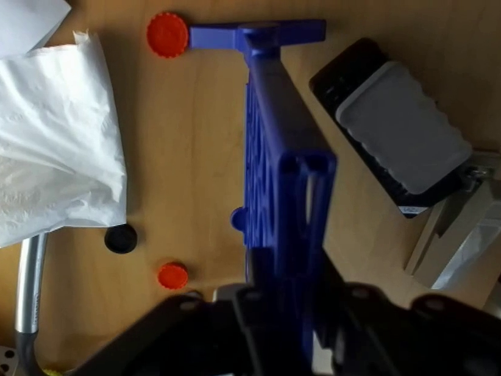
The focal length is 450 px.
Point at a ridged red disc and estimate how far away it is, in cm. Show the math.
Location: (167, 35)
Edge pixels: (145, 35), (189, 35)
Span in pixels = 189 - 145 = 44 px
Actual span ≈ 3.2 cm
Distance = focal length × actual span / span in pixels = 450 × 3.2 / 44 = 32.7 cm
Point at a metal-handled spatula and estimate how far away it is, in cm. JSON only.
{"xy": [29, 286], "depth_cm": 42.8}
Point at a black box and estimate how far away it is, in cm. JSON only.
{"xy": [398, 124], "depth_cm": 33.0}
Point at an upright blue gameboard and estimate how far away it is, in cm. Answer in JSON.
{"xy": [288, 134], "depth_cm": 13.3}
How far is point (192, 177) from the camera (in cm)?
39.7
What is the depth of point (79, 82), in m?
0.335
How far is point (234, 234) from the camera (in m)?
0.432
